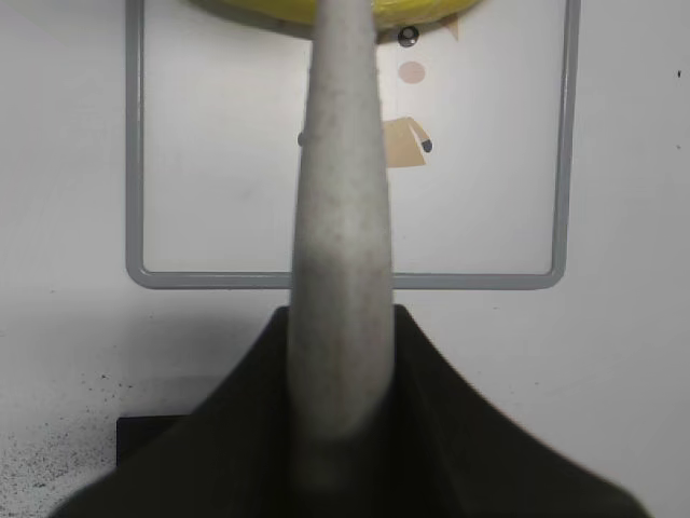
**Question:** How far is pixel (x=98, y=186) from where the picture was taken in inches? No need to be exact. Format: JSON
**Answer:** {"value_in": 10}

**Question:** How far does pixel (x=263, y=27) lie from the point of view of this shot in inches? No need to be exact. Format: JSON
**Answer:** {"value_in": 10}

**Question:** Camera-to-pixel (x=85, y=163) range in inches? No need to be exact. Format: JSON
**Answer:** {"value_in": 10}

**Question:** What's the depth to pixel (x=649, y=27) in inches? No need to be exact. Format: JSON
**Answer:** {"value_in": 11}

**Question:** Estimate the camera's range to pixel (x=230, y=87). Measure in inches. No need to be exact. Format: JSON
**Answer:** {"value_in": 10}

